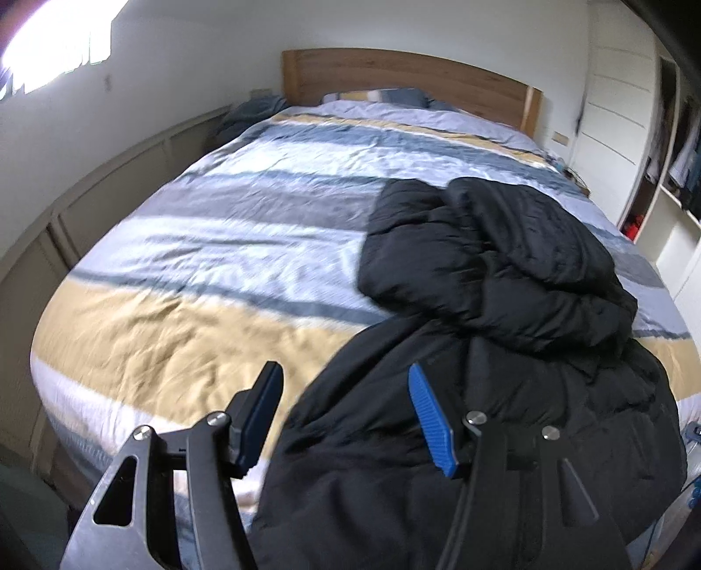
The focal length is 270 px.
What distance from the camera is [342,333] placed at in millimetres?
301

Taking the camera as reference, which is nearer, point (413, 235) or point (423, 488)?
point (423, 488)

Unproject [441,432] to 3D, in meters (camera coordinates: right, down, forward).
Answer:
(0.029, 0.041, 0.070)

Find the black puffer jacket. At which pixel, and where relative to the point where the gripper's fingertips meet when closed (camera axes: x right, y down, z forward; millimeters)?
[482,351], offset (127, 18, 95)

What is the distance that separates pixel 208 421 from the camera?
6.9 cm

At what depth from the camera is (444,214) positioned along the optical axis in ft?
1.056

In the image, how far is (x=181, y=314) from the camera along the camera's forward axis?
306 mm

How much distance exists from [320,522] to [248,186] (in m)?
0.630

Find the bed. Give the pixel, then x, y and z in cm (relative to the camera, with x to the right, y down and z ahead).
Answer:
[184,351], at (-19.5, 6.8, 27.6)

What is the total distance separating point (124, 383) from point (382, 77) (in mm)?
1970

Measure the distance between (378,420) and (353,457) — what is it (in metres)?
0.037

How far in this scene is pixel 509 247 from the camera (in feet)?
0.906

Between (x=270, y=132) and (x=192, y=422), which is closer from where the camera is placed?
(x=192, y=422)

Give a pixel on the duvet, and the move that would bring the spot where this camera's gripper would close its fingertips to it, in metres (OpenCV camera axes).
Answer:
(210, 281), offset (-0.194, -0.054, 0.219)

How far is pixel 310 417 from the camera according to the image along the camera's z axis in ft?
0.664

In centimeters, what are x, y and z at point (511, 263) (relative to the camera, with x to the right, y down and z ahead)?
(19.1, -3.7, 26.9)

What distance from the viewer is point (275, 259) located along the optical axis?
38.7cm

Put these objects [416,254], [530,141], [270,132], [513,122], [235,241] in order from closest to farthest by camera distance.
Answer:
[416,254] → [235,241] → [270,132] → [530,141] → [513,122]

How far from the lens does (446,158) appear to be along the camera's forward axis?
0.819 meters

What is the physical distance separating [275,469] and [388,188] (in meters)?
0.403
